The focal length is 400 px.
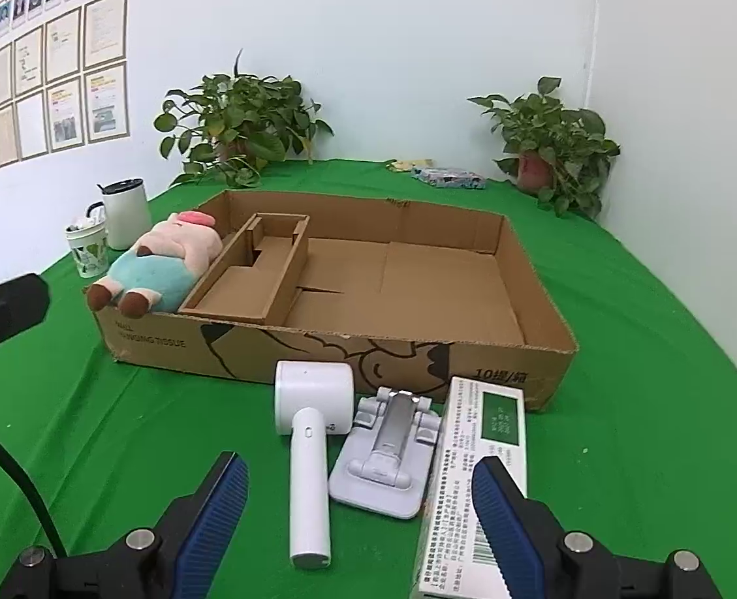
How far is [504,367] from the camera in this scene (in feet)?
0.992

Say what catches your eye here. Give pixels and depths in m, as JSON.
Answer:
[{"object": "cardboard box", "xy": [343, 351], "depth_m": 0.306}]

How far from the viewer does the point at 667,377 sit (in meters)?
0.395

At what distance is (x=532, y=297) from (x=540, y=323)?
0.141 ft

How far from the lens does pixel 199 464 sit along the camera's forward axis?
262mm

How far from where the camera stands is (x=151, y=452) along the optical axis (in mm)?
265

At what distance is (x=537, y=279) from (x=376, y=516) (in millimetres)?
294

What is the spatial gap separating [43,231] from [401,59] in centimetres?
177.1

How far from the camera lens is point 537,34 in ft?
3.342

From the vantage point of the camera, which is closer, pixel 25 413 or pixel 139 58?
pixel 25 413

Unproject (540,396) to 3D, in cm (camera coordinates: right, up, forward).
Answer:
(15.0, -8.0, 31.5)

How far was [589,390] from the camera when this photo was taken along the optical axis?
1.194 ft

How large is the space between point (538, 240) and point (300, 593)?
757 mm

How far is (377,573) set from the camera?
0.201 metres

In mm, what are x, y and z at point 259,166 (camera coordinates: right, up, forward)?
(-316, 402, 1110)

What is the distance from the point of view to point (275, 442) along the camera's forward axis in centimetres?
28.9

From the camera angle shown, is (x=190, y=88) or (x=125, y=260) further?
(x=190, y=88)

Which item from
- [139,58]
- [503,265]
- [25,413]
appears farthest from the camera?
[139,58]
